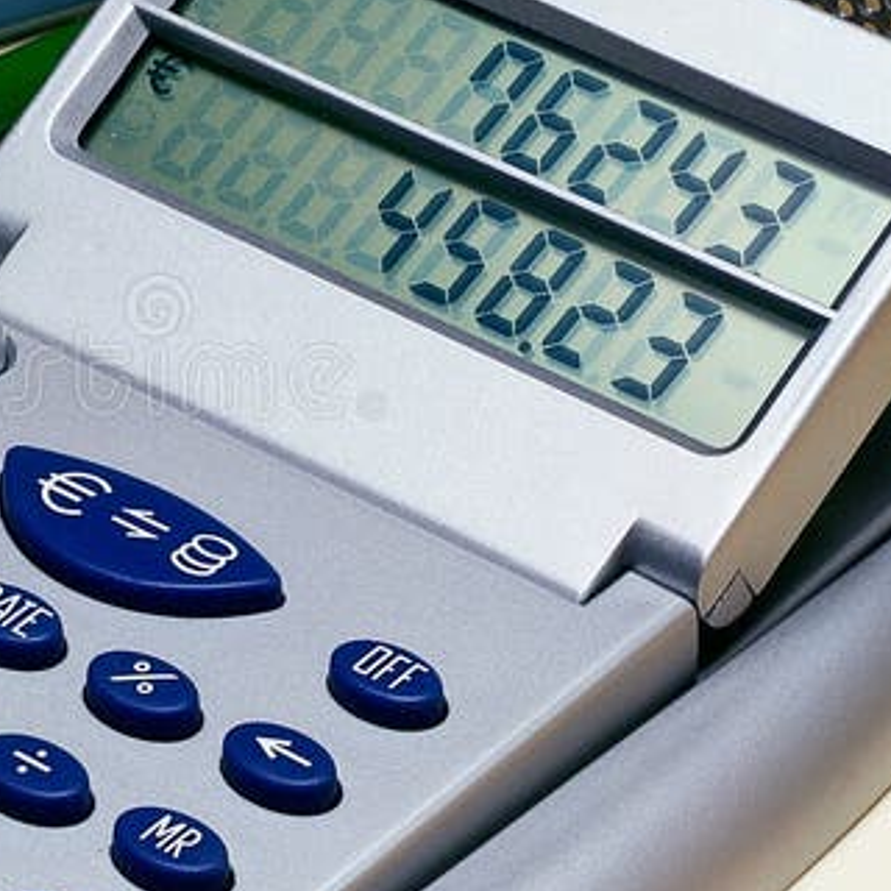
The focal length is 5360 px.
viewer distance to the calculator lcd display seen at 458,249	0.434 meters
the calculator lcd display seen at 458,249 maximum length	0.059 meters
